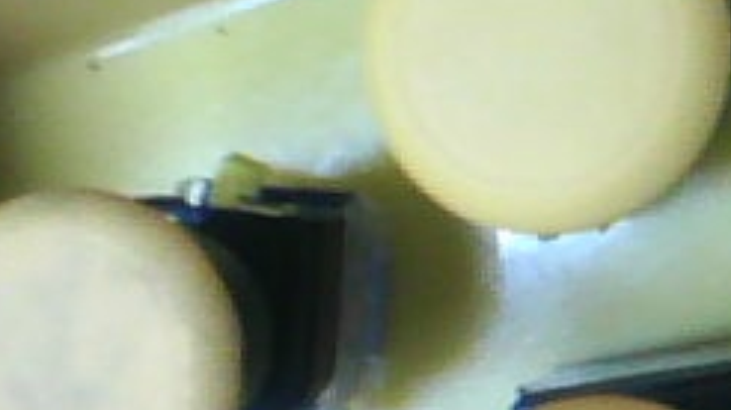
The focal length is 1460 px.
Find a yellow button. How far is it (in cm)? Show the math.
Pixel: (545, 34)
Endpoints: (366, 47), (729, 47)
Size in the image = 729 - 366 = 363 px
True size ≈ 3.9 cm
Distance = focal length · true size / size in the image = 1460 · 3.9 / 363 = 15.7 cm
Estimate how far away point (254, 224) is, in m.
0.200
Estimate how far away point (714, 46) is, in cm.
15.4
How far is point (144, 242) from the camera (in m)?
0.165
